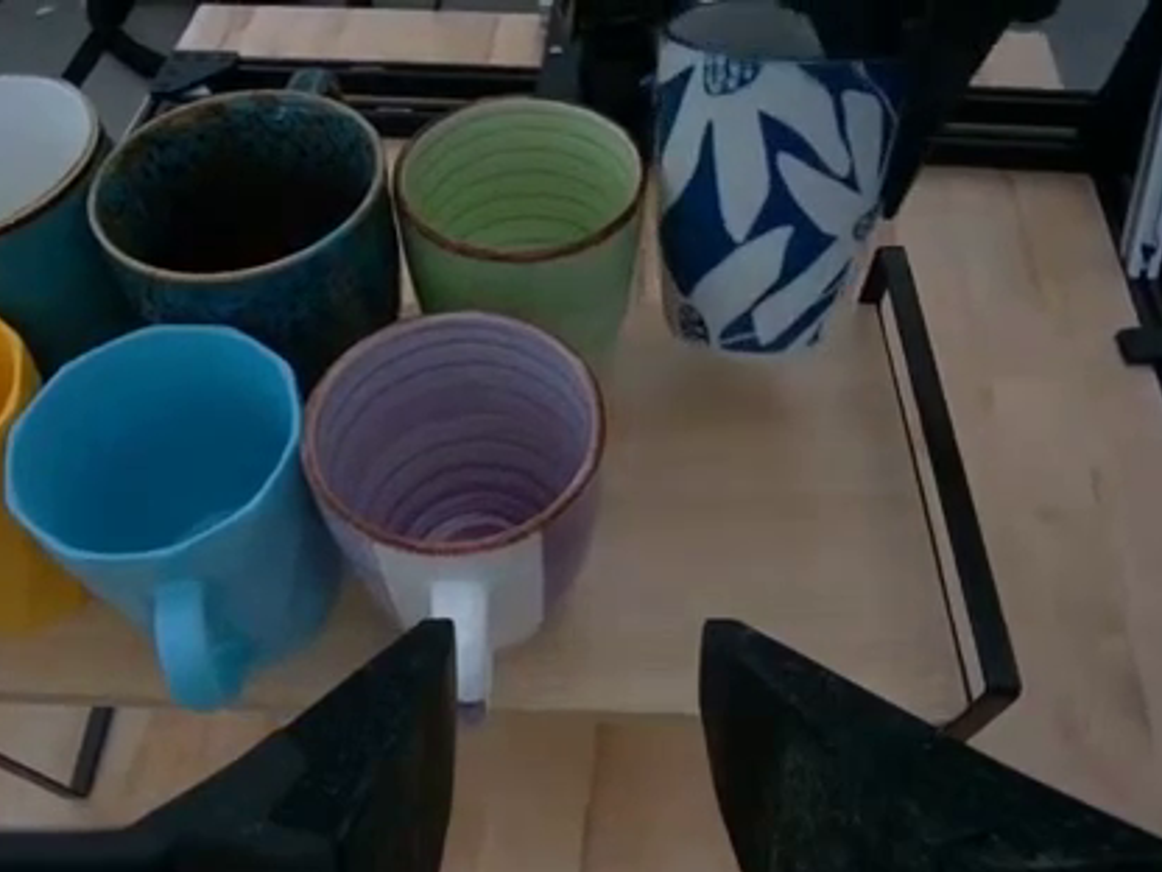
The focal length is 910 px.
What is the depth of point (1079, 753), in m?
0.44
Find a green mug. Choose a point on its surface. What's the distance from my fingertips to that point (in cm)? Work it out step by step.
Where the fingertips would meet: pixel (596, 669), depth ≈ 11.0 cm
Green mug: pixel (512, 202), depth ≈ 34.6 cm
Forward = object depth − fingertip depth = 34.6 − 11.0 = 23.6 cm
Right of the fingertips ≈ -1.0 cm
Down from the fingertips ≈ -13.7 cm
Distance = √(forward² + right² + down²) = √(23.6² + (-1.0)² + (-13.7)²) = 27.3 cm
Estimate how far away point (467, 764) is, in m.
0.45
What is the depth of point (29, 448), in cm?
26.4
